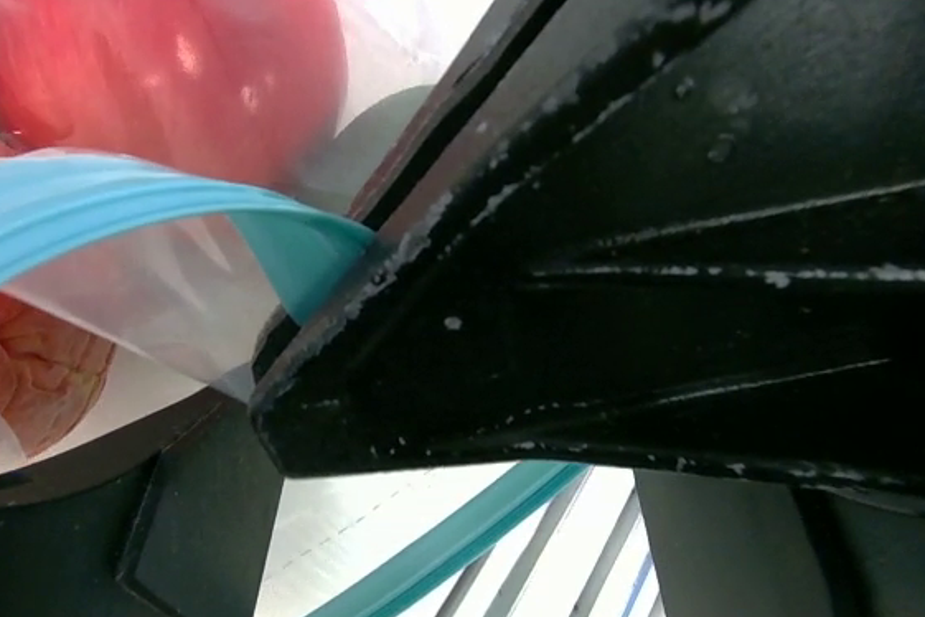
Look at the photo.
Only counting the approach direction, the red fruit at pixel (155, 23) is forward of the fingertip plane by 0.04 metres.
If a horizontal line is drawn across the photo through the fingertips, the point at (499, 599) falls below it.
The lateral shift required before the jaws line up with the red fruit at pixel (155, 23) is 0.06 metres left.
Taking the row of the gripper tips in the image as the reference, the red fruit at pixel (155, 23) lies above it.
